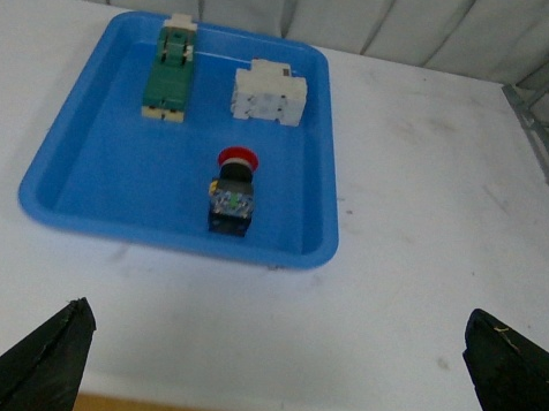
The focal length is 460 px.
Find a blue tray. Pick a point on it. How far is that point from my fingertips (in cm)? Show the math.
Where the fingertips would meet: at (270, 305), depth: about 10.2 cm
Blue tray: at (117, 173), depth: about 42.6 cm
Forward = object depth - fingertip depth = 42.6 - 10.2 = 32.4 cm
Right of the fingertips: about -11.4 cm
Down from the fingertips: about -5.4 cm
Total distance = sqrt(forward^2 + right^2 + down^2) = sqrt(32.4^2 + (-11.4)^2 + (-5.4)^2) = 34.8 cm
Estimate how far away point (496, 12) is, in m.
0.540
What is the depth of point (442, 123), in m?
0.557
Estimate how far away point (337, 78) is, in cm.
58.4
